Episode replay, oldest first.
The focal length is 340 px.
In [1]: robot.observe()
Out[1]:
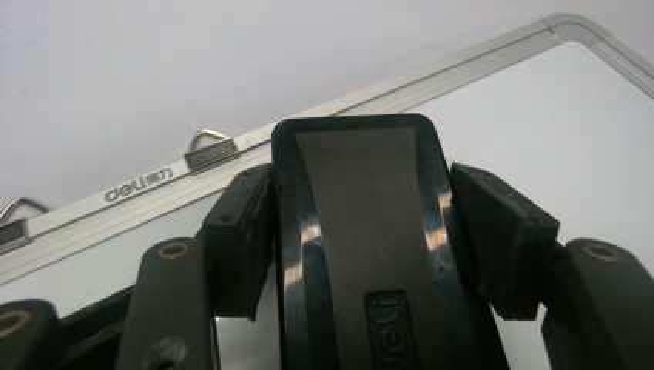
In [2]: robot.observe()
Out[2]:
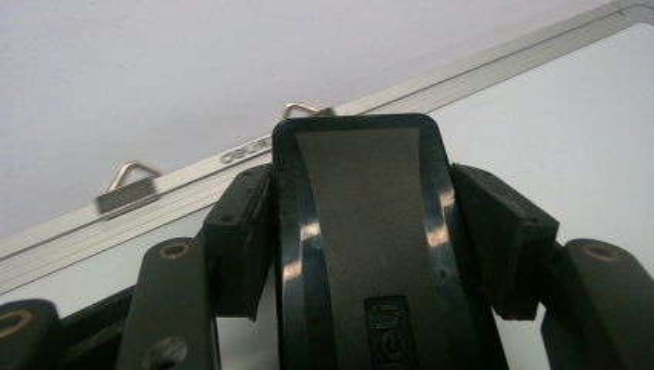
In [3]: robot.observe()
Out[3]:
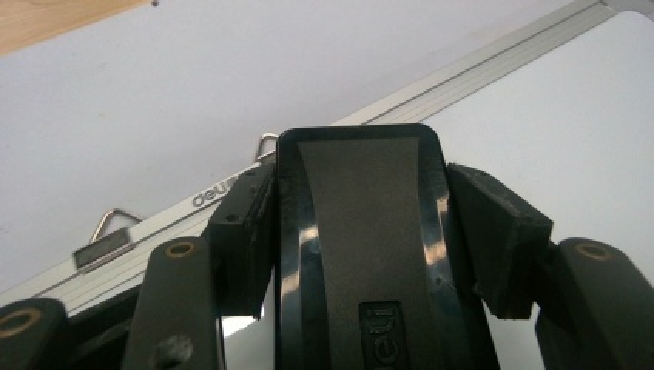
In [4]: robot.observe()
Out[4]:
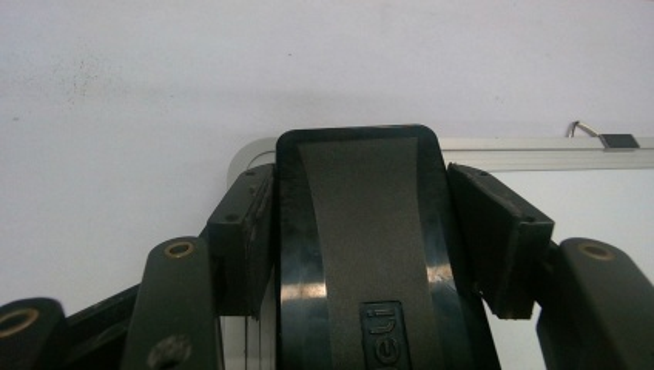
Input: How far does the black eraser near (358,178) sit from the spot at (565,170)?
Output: 11.7 centimeters.
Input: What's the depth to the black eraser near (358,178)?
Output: 9.0 centimeters.
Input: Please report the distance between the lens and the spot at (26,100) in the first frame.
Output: 14.3 centimeters.
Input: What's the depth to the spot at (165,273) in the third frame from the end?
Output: 6.0 centimeters.
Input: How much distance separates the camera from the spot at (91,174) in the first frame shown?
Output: 12.8 centimeters.
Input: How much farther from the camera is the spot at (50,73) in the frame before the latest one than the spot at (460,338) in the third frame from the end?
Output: 10.4 centimeters.
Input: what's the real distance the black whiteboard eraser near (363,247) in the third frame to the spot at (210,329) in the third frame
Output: 4.0 centimeters.
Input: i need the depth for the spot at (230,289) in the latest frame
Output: 7.1 centimeters.
